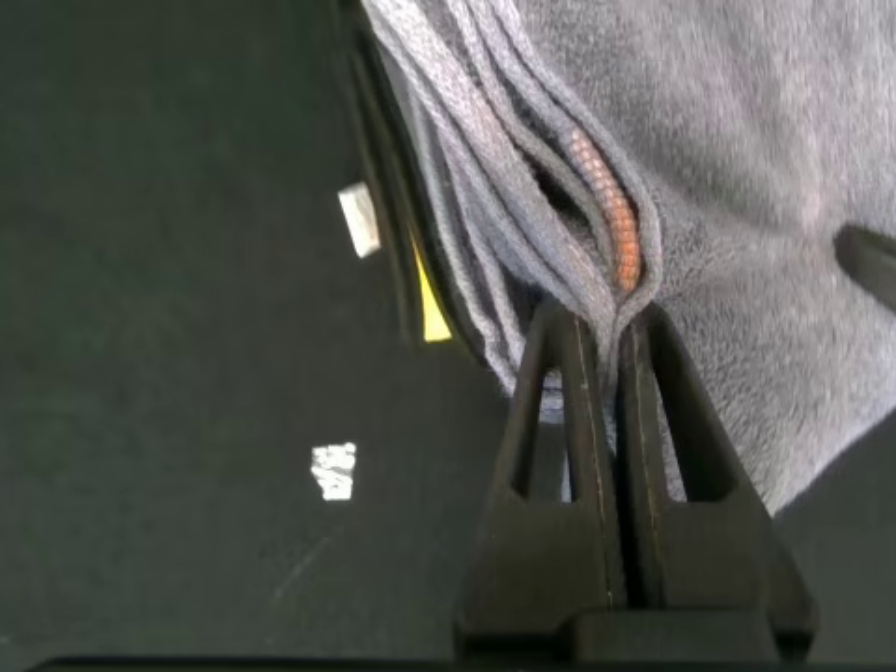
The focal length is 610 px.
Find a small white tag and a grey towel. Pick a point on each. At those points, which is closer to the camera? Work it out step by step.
Small white tag: pixel (355, 195), depth: about 23.0 cm
Grey towel: pixel (773, 112), depth: about 15.2 cm
Comparison: 15.2 < 23.0
Answer: grey towel
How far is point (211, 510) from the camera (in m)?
0.256
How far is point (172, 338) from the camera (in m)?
0.232
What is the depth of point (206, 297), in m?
0.231
